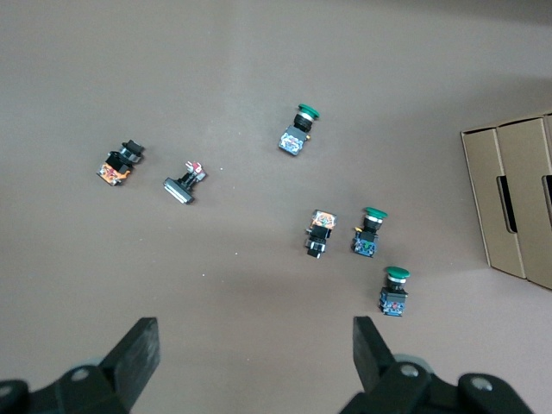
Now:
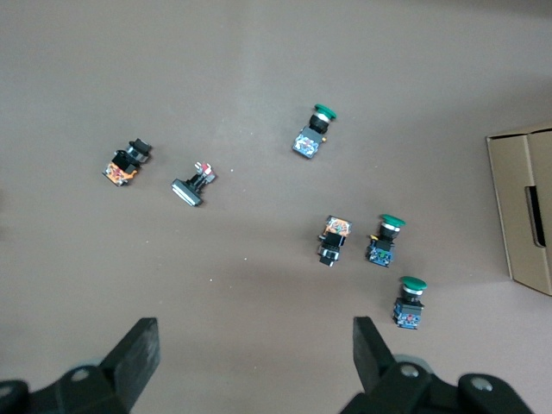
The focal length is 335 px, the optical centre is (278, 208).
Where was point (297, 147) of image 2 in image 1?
[282, 144]
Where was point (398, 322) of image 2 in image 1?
[383, 310]
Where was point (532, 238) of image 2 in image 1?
[505, 225]
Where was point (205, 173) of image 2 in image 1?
[196, 172]
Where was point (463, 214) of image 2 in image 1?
[442, 205]
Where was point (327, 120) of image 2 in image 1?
[310, 119]
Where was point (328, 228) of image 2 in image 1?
[314, 222]
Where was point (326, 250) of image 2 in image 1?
[313, 243]
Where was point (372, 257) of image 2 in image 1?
[357, 248]
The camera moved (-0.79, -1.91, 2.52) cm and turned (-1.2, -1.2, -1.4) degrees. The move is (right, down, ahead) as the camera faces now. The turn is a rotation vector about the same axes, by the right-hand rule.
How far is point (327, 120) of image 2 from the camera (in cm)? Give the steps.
In image 1: (310, 119)
Lens distortion: small
Corrected for the turn = (310, 119) rotated by (1.2, 1.2, 1.4) degrees = (320, 112)
Disparity in y = 112 - 120 = -8 px, too small to triangulate
Depth ~ 50.3 cm
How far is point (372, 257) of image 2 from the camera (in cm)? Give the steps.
In image 1: (357, 248)
Lens distortion: small
Corrected for the turn = (357, 248) rotated by (1.2, 1.2, 1.4) degrees = (363, 243)
Disparity in y = 243 - 257 = -14 px
Pixels from centre = 243 - 208 = 35 px
Depth = (focal length * move down - pixels from centre * move ahead) / disparity = (335 * (-1.91) - 35 * 2.52) / (-14) = (-639.85 - 88.2) / (-14) = -728.05 / (-14) = 52.0 cm
